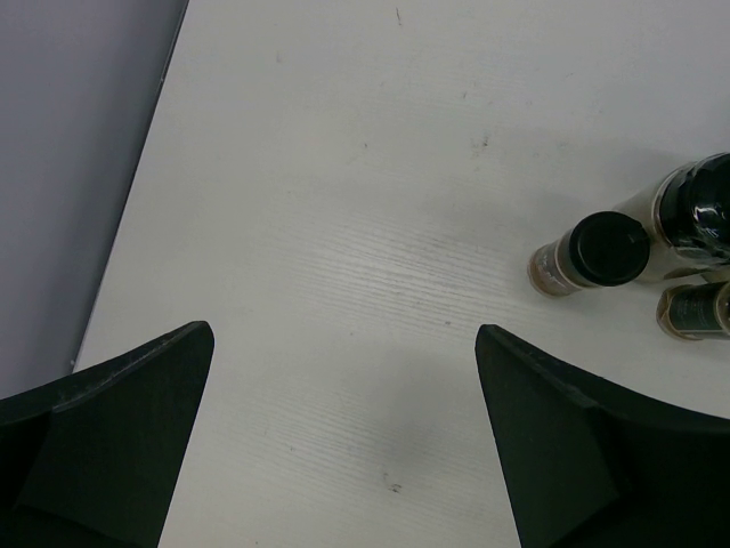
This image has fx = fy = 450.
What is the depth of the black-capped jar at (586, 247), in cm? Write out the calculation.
Physical size ≈ 3.6 cm
Edges: (581, 220), (594, 286)
Apparent size = √((594 - 581)² + (286 - 220)²) = 67 px
Distance from the camera = focal length × physical size / apparent size = 450 × 3.6 / 67 = 24.2 cm
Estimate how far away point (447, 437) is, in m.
0.33
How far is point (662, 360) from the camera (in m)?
0.32
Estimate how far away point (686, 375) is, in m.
0.32
